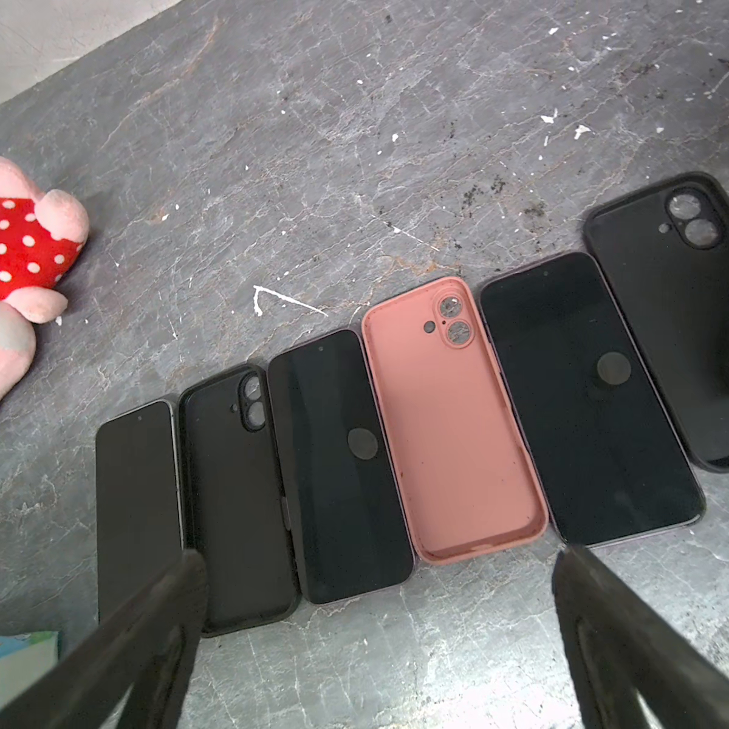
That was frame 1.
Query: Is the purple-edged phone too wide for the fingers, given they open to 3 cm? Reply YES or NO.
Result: YES
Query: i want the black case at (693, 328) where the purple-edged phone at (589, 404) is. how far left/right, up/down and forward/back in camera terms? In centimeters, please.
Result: left by 5.7, down by 3.9, forward by 0.3
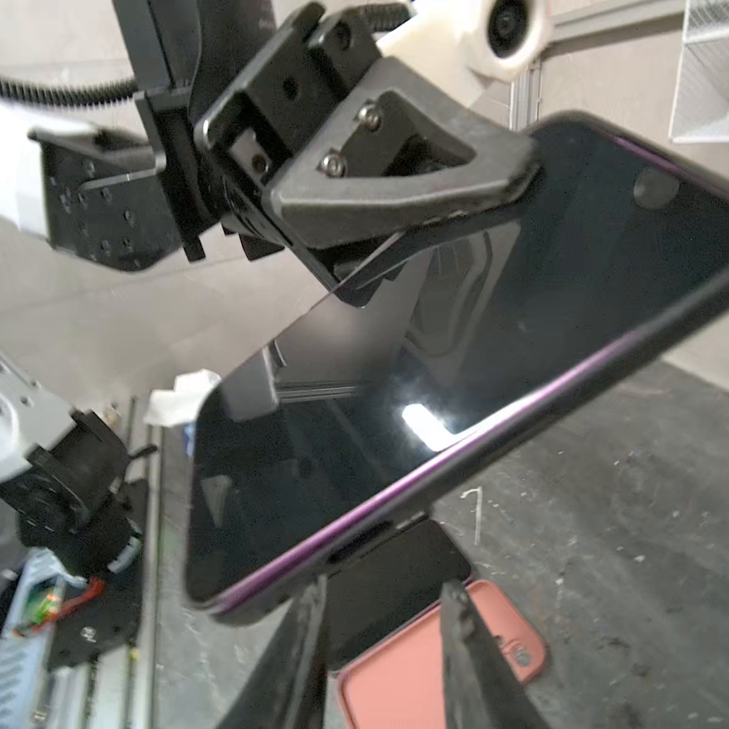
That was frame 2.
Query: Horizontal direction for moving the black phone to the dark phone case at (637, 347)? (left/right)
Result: right
